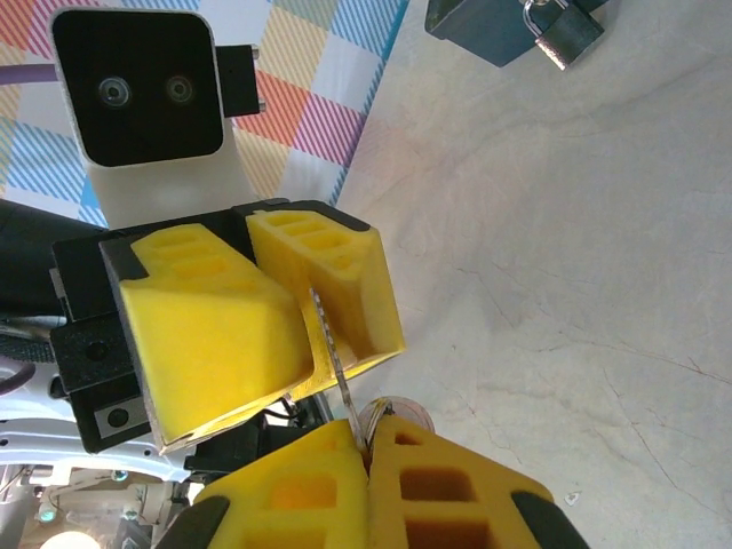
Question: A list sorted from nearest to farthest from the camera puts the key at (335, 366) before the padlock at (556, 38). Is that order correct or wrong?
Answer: correct

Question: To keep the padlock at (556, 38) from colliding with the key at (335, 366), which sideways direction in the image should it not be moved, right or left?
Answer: left

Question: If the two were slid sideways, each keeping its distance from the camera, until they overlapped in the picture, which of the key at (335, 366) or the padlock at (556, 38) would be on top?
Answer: the key

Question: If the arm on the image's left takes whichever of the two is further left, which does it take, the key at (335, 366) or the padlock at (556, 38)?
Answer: the key

